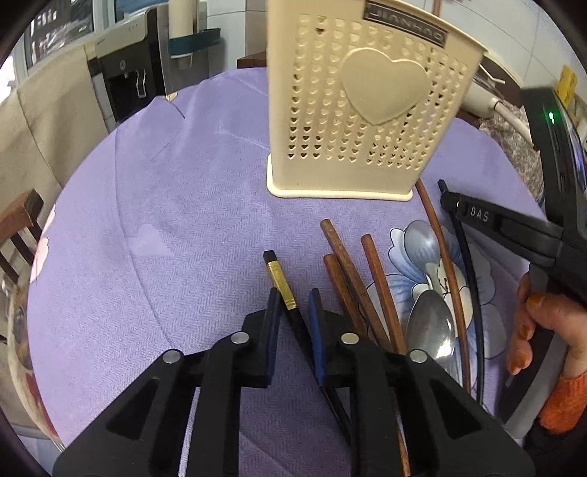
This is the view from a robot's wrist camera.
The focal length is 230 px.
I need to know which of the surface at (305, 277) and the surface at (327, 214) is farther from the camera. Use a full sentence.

Between the surface at (305, 277) and the surface at (327, 214), the one lying at greater depth is the surface at (327, 214).

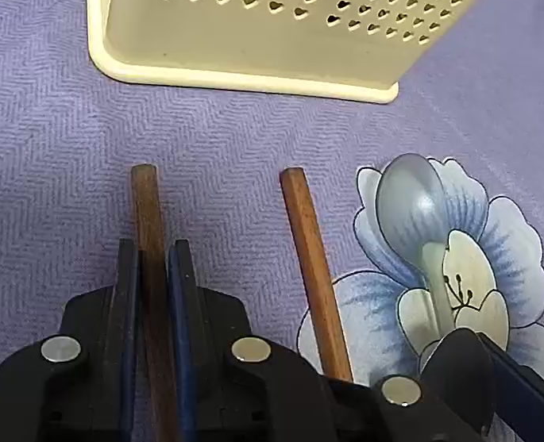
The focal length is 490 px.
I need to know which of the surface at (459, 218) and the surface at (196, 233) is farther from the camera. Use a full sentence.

Between the surface at (459, 218) and the surface at (196, 233), the one lying at greater depth is the surface at (459, 218).

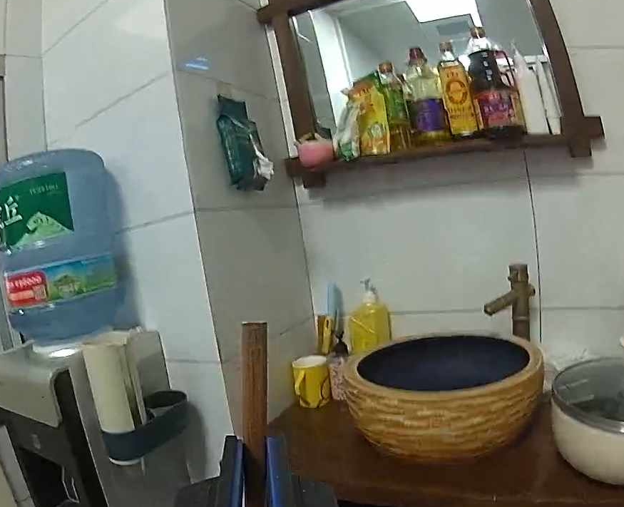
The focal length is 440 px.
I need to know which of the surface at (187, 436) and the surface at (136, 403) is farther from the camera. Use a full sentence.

Between the surface at (187, 436) and the surface at (136, 403), the one lying at greater depth is the surface at (187, 436).

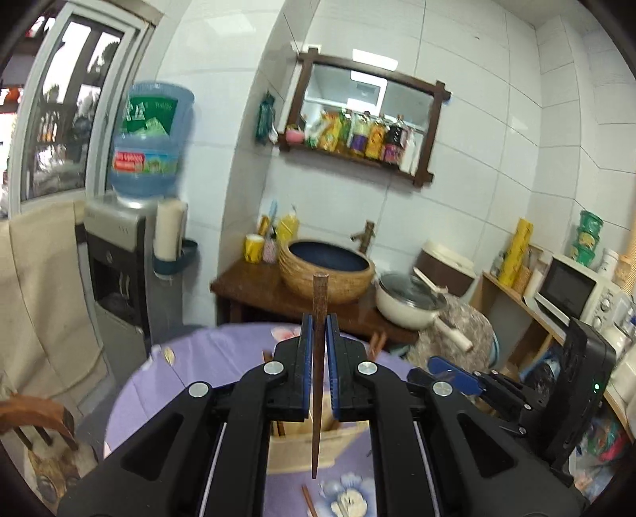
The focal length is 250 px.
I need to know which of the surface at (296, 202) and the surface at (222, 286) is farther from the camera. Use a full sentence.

Between the surface at (296, 202) and the surface at (222, 286), the one lying at greater depth is the surface at (296, 202).

